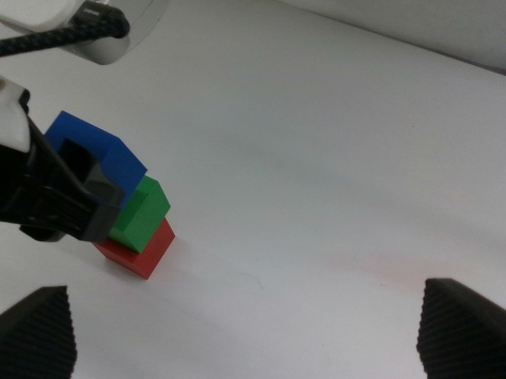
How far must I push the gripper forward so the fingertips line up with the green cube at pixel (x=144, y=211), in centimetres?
~26.6 cm
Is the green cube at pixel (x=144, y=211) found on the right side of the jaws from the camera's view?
nope
